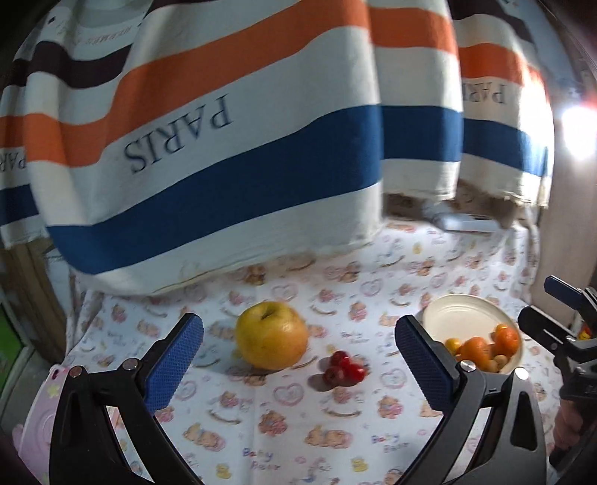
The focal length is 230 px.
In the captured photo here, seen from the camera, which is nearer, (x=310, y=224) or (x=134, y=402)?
(x=134, y=402)

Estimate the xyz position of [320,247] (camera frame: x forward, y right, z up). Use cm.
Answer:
(19.4, 2.0, 0.1)

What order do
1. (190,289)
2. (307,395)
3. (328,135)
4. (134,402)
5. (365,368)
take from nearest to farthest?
(134,402)
(328,135)
(307,395)
(365,368)
(190,289)

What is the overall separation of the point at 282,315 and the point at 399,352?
17.5 centimetres

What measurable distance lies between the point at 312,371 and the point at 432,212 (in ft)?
1.107

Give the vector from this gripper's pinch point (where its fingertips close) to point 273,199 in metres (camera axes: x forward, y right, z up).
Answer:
(0.078, -0.022, 0.081)

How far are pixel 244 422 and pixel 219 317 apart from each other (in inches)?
6.47

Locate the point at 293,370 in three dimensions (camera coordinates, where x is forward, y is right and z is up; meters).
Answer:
(0.261, -0.004, -0.154)

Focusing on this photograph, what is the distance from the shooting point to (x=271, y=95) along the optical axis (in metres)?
0.173

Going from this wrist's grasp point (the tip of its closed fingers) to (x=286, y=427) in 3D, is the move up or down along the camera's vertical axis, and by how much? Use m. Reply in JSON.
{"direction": "down", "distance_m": 0.153}

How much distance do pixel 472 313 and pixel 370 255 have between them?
238mm

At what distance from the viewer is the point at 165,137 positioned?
188 millimetres

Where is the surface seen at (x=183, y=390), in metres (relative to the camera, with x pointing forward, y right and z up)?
(0.219, -0.141, -0.176)

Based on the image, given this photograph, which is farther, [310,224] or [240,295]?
[240,295]

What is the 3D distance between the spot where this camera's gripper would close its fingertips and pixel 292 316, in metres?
0.135

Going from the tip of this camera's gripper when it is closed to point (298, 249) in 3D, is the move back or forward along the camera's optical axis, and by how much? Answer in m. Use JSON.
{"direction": "forward", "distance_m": 0.082}

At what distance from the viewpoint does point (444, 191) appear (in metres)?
0.219

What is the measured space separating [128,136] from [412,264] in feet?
1.321

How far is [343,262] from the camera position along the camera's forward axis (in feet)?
1.001

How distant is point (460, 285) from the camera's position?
1.160ft

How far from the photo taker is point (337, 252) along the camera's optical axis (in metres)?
0.188

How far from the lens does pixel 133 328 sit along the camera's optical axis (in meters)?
0.292

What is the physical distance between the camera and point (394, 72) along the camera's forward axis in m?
0.181

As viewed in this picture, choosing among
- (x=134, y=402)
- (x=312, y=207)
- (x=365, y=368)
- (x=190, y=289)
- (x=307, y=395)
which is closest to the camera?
(x=134, y=402)

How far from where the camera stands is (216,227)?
21.7 centimetres

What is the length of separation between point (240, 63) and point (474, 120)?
14.13 inches

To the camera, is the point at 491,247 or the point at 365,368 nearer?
the point at 365,368
